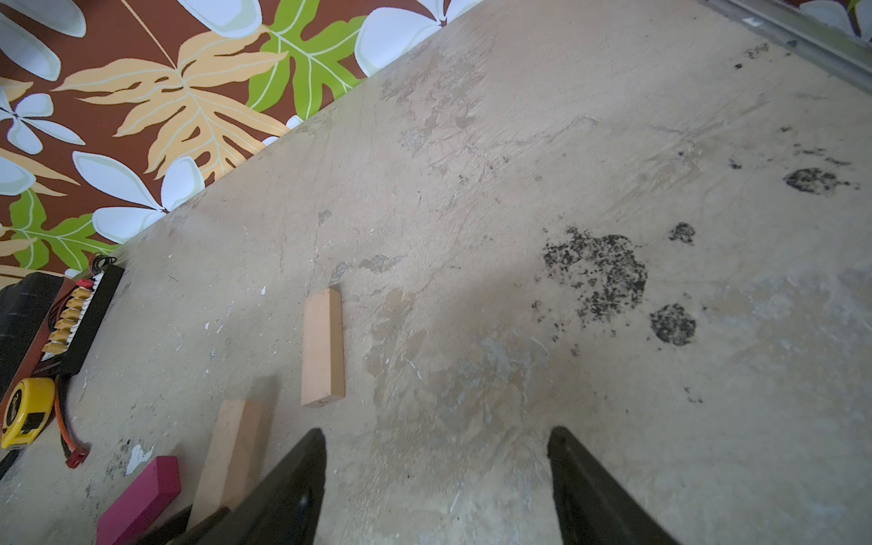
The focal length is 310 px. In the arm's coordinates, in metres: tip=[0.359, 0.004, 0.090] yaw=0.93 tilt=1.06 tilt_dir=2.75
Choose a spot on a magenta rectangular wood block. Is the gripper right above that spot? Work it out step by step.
Magenta rectangular wood block: at (125, 521)
Spot straight below the gripper: (495, 453)
Gap right in the picture ≈ -0.270 m
Gap up in the picture ≈ -0.034 m
Picture right, in the arm's axes = (cos(yaw), sin(yaw)) = (cos(0.93), sin(0.93)) = (0.598, 0.802)
Picture up, in the arm's axes = (-sin(yaw), cos(yaw)) = (-0.802, 0.598)
Move = gap right * picture right + gap up * picture up = -0.270 * (0.598, 0.802) + (-0.034) * (-0.802, 0.598) = (-0.134, -0.237) m
Target = tip + move = (0.359, 0.004) + (-0.134, -0.237) = (0.225, -0.233) m
Distance to move = sqrt((-0.134)^2 + (-0.237)^2) = 0.272 m
Lined up (within 0.02 m)? 0.272 >= 0.02, so no
